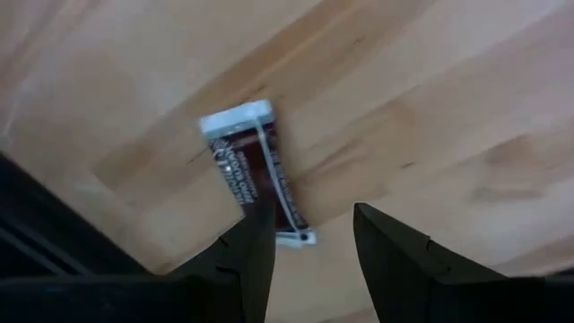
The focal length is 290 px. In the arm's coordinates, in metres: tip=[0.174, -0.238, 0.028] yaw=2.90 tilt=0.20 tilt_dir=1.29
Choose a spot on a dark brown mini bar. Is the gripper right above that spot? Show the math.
Dark brown mini bar: at (256, 170)
Where the gripper would land: (311, 167)
Error right in the picture ≈ -0.026 m
Error up in the picture ≈ 0.004 m
Picture right, in the arm's axes = (cos(yaw), sin(yaw)) = (cos(2.90), sin(2.90)) = (-0.971, 0.239)
Picture up, in the arm's axes = (-sin(yaw), cos(yaw)) = (-0.239, -0.971)
Move = error right × picture right + error up × picture up = -0.026 × (-0.971, 0.239) + 0.004 × (-0.239, -0.971) = (0.024, -0.010) m
Goal = tip + move = (0.174, -0.238) + (0.024, -0.010) = (0.198, -0.248) m
Length of the move = √(0.024² + (-0.010)²) = 0.026 m
Lined up (within 0.02 m)? 0.026 ≥ 0.02, so no
